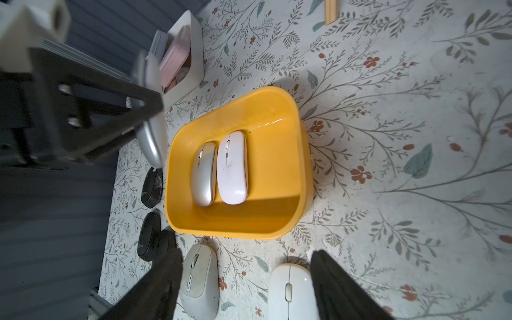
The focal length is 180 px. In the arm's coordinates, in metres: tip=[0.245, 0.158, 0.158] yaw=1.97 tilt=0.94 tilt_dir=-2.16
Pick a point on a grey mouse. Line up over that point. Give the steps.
Grey mouse: at (203, 176)
Spot straight below the gripper: (326, 232)
Gap right in the picture ≈ -0.192 m
Gap up in the picture ≈ 0.078 m
Picture right, in the arm's axes = (cos(yaw), sin(yaw)) = (cos(1.97), sin(1.97)) = (-0.389, 0.921)
Picture up, in the arm's axes = (-sin(yaw), cos(yaw)) = (-0.921, -0.389)
Move = gap right · picture right + gap up · picture up = -0.192 · (-0.389, 0.921) + 0.078 · (-0.921, -0.389) = (0.003, -0.207) m
New position = tip + move = (0.245, 0.158) + (0.003, -0.207) = (0.248, -0.049) m
Length of the move = √(0.003² + (-0.207)²) = 0.207 m
Lined up already (within 0.02 m)? 0.207 ≥ 0.02, so no
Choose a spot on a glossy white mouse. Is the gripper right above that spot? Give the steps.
Glossy white mouse: at (232, 158)
Spot straight below the gripper: (326, 232)
Gap right in the picture ≈ -0.125 m
Gap up in the picture ≈ 0.098 m
Picture right, in the arm's axes = (cos(yaw), sin(yaw)) = (cos(1.97), sin(1.97)) = (-0.389, 0.921)
Picture up, in the arm's axes = (-sin(yaw), cos(yaw)) = (-0.921, -0.389)
Move = gap right · picture right + gap up · picture up = -0.125 · (-0.389, 0.921) + 0.098 · (-0.921, -0.389) = (-0.042, -0.153) m
New position = tip + move = (0.245, 0.158) + (-0.042, -0.153) = (0.203, 0.005) m
Length of the move = √((-0.042)² + (-0.153)²) = 0.159 m
Lined up (within 0.02 m)? 0.159 ≥ 0.02, so no
